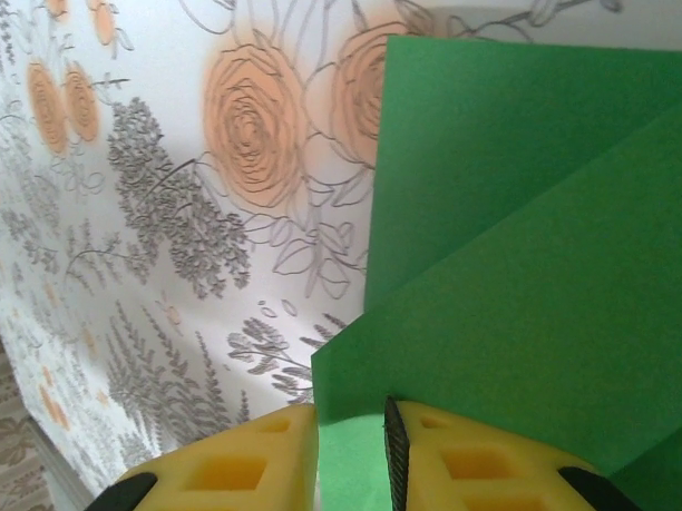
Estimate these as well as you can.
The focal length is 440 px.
1. Is the distance from the camera to point (21, 158) smaller than the distance from the camera to the sheet seen at (547, 268)?
No
2. Is the distance from the camera to point (218, 172) smaller than the distance from the camera to point (437, 328)?
No
3. Is the distance from the camera to point (461, 426) smaller than the distance from the camera to point (48, 269)?
Yes
4. Can you estimate how far point (437, 328) is from the sheet seen at (547, 268), in mm?
I'd say 22 mm.
